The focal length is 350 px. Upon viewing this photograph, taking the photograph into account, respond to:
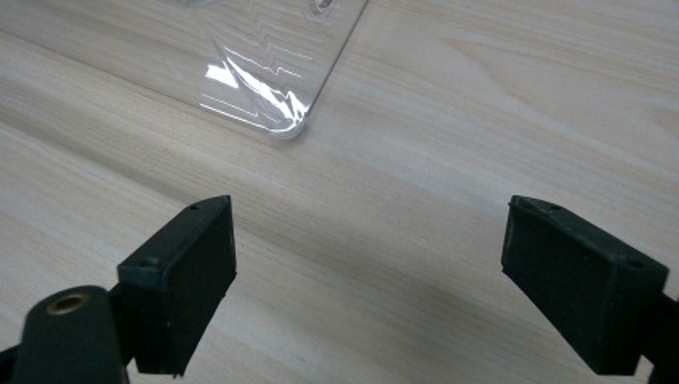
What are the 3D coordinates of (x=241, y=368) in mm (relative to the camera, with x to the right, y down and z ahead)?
(-36, 65, 128)

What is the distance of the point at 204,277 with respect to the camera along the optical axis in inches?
3.09

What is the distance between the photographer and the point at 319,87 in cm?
15.7

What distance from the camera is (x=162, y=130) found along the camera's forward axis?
0.523 ft

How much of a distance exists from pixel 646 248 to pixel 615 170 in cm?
3.1

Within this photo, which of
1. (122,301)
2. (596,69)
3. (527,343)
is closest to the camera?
(122,301)

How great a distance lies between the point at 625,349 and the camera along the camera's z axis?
66mm

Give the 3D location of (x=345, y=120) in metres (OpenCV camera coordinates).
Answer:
(0.003, -0.031, 0.152)

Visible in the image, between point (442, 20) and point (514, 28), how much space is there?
32 mm

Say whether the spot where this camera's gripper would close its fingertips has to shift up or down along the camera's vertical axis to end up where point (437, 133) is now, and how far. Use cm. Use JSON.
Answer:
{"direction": "up", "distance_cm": 3.1}

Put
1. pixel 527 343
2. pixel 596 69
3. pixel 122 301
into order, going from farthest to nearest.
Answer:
pixel 596 69
pixel 527 343
pixel 122 301

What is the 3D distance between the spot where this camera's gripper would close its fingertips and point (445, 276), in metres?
0.044

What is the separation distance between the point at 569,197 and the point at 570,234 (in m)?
0.074

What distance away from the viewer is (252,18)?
17.2 cm

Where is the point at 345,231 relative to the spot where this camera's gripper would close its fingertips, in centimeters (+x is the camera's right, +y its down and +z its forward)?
(-0.6, 0.9, 2.6)

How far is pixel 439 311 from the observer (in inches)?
4.99

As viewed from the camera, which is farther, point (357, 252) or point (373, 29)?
point (373, 29)

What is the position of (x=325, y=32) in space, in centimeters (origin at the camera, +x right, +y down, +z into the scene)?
(-0.6, -7.6, 16.5)

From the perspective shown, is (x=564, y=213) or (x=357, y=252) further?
(x=357, y=252)

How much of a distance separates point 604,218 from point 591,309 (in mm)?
81

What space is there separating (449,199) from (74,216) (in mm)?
161

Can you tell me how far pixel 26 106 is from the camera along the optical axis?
171mm

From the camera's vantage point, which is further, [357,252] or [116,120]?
[116,120]

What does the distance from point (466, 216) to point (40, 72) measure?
0.713 feet

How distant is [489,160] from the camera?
0.141 meters

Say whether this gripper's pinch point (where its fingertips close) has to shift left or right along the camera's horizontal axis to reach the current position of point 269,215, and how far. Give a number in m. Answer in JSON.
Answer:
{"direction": "left", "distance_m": 0.037}

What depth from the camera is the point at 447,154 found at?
0.143 metres
